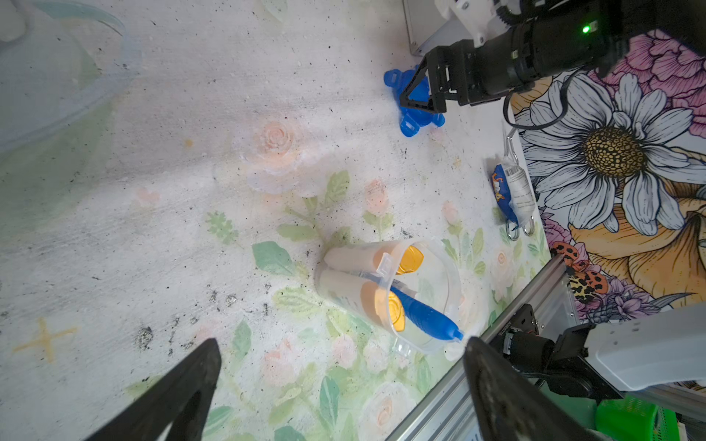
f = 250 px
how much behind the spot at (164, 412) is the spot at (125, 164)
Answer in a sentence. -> The gap is 0.149 meters.
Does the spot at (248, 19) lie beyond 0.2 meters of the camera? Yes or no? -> Yes.
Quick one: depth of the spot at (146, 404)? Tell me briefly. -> Looks like 0.065 meters.
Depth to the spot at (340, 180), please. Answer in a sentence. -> The spot at (340, 180) sits about 0.324 meters away.
